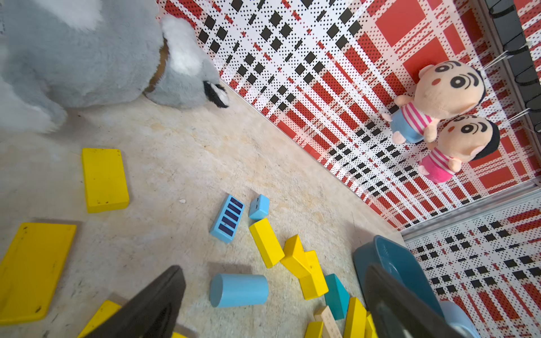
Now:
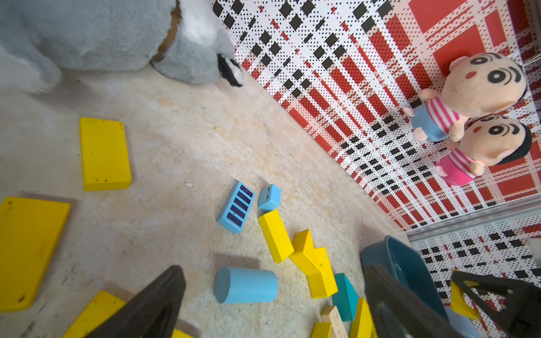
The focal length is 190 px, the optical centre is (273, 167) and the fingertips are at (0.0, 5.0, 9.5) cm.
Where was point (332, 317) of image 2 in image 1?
[324, 316]
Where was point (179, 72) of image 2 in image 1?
[169, 99]
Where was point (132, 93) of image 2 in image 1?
[127, 122]
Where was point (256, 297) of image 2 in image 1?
[248, 300]
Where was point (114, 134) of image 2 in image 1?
[113, 161]
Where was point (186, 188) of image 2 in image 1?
[180, 204]
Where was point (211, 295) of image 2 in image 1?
[206, 300]
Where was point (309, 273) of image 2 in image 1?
[300, 276]
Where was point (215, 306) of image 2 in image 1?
[211, 310]
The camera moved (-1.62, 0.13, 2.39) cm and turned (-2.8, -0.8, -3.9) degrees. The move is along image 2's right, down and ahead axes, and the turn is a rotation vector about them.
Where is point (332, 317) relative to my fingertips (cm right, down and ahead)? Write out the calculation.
Same point in image 1: (324, 316)
Lens distortion: small, but non-square pixels can throw off triangulation
Depth by eye ≈ 26.4 cm
Right of the camera ≈ 8.2 cm
Down from the camera ≈ 19.6 cm
From the fingertips = (right, down, depth) − fingertips = (8.2, 19.6, 26.4) − (0.0, 5.0, 9.5) = (8.2, 14.6, 16.9) cm
Between the fingers? no
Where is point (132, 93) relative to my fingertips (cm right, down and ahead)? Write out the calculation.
Same point in image 1: (127, 122)
Lens distortion: small, but non-square pixels can throw off triangulation
Depth by eye ≈ 22.3 cm
Right of the camera ≈ -16.6 cm
Down from the camera ≈ -8.1 cm
From the fingertips = (right, down, depth) − fingertips = (-16.6, -8.1, 22.3) − (0.0, 5.0, 9.5) = (-16.6, -13.1, 12.8) cm
Between the fingers? no
